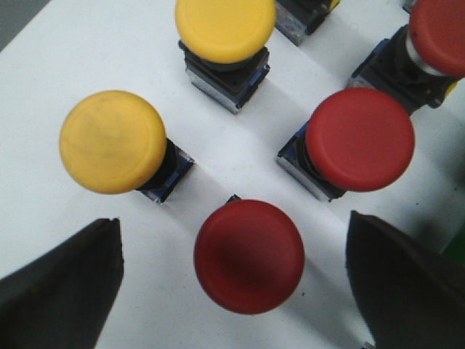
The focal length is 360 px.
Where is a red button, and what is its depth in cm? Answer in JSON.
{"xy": [249, 256], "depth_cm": 12.2}
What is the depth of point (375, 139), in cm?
12.6
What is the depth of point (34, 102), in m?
0.206
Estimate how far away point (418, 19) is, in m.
0.133
